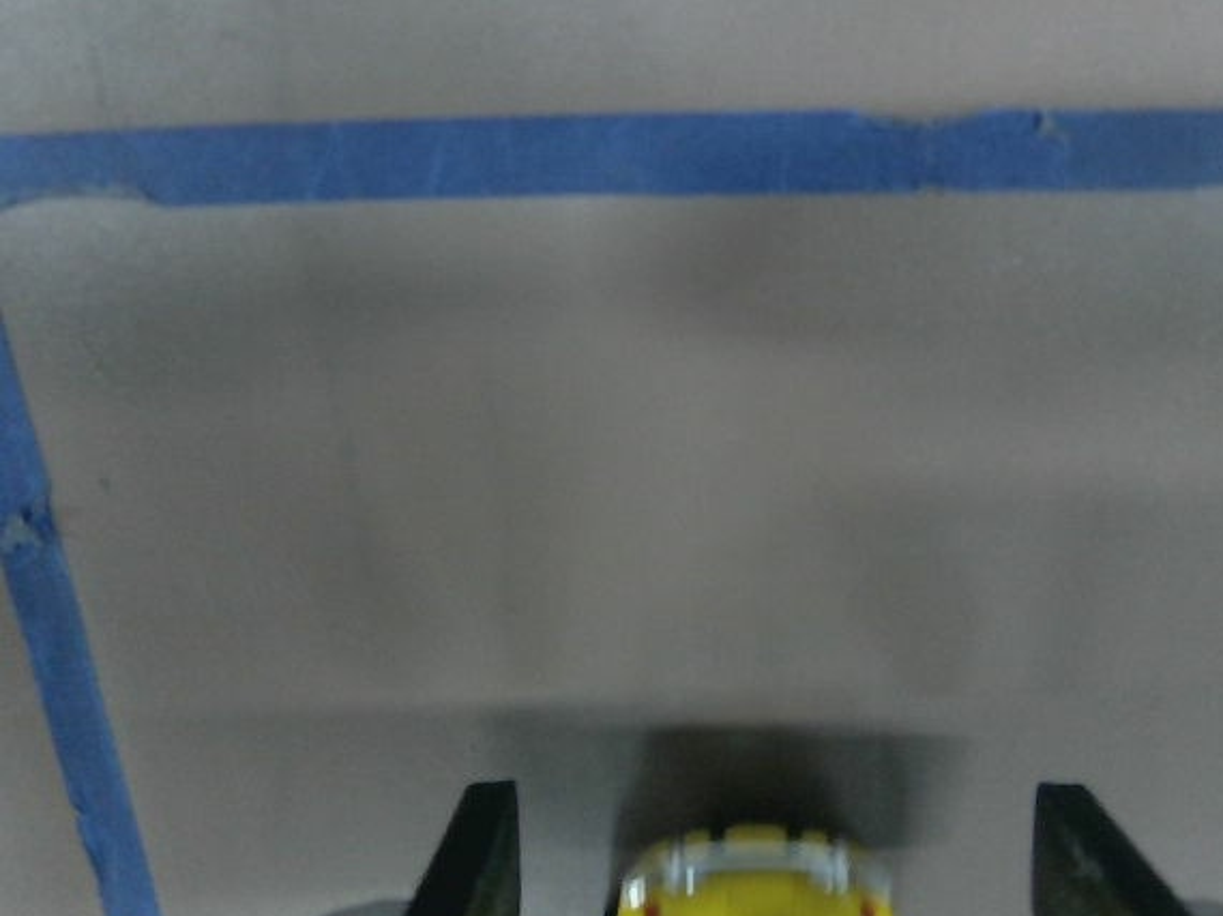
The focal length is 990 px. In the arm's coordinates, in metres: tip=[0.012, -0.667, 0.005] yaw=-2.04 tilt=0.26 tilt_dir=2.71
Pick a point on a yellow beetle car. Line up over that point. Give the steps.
Yellow beetle car: at (752, 902)
Spot straight below the gripper: (763, 775)
Offset right in the image ≈ -0.002 m
Offset up in the image ≈ -0.011 m
Image right, in the arm's axes = (cos(yaw), sin(yaw)) = (cos(-2.04), sin(-2.04)) = (-0.452, -0.892)
Image up, in the arm's axes = (-sin(yaw), cos(yaw)) = (0.892, -0.452)
Move = offset right × image right + offset up × image up = -0.002 × (-0.452, -0.892) + (-0.011) × (0.892, -0.452) = (-0.009, 0.007) m
New position = tip + move = (0.012, -0.667) + (-0.009, 0.007) = (0.003, -0.660) m
Length of the move = √((-0.009)² + 0.007²) = 0.011 m
Lined up before moving (within 0.02 m)? 0.011 < 0.02, so yes
